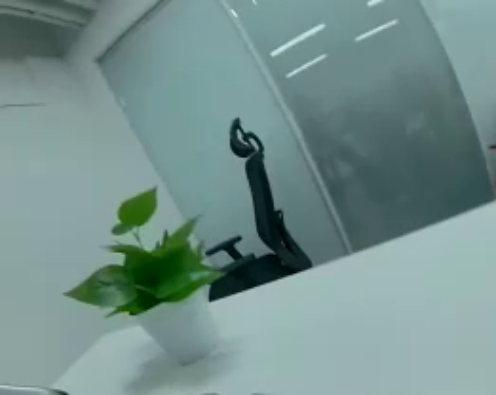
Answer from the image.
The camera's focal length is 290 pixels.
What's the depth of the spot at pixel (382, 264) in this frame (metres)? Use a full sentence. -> Relative to the camera, the spot at pixel (382, 264) sits at a depth of 0.353 metres.
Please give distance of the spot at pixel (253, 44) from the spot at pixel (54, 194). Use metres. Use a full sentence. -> The distance from the spot at pixel (253, 44) to the spot at pixel (54, 194) is 1.632 metres.
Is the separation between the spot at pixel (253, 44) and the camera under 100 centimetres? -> No
